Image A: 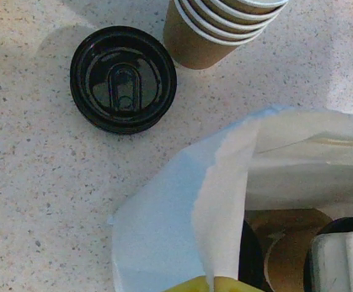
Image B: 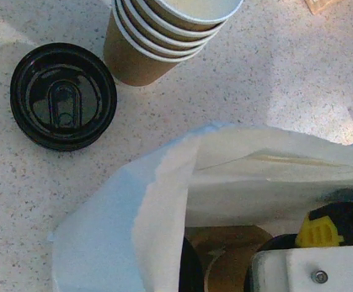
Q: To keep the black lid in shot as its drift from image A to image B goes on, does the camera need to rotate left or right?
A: left
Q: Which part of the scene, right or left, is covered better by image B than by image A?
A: right
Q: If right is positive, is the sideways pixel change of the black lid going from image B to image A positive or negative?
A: positive
